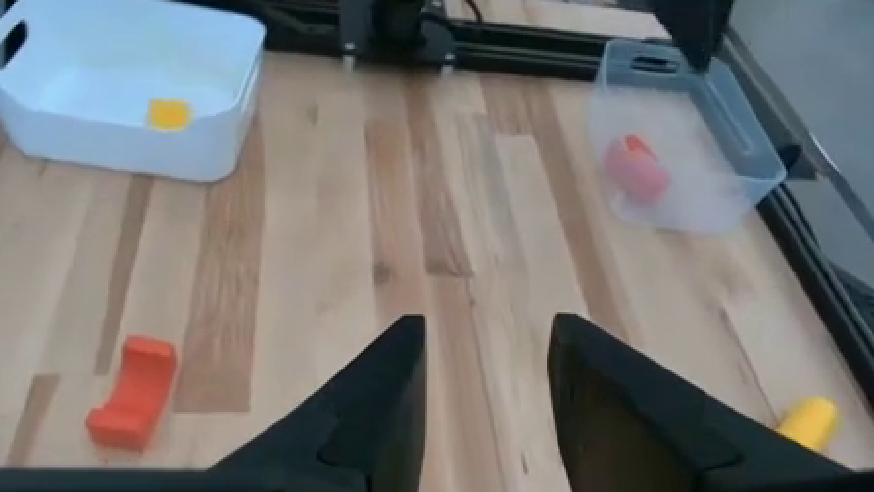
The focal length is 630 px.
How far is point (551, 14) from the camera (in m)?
0.827
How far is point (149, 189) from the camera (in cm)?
51.4
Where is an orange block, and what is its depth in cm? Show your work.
Position in the image: (122, 420)
Endpoints: (108, 446), (161, 341)
Size in pixels = √((161 - 108)² + (446 - 341)²) = 118 px
Real size ≈ 6.6 cm
Depth = focal length × real size / size in pixels = 630 × 6.6 / 118 = 35.2 cm
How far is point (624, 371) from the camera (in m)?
0.081
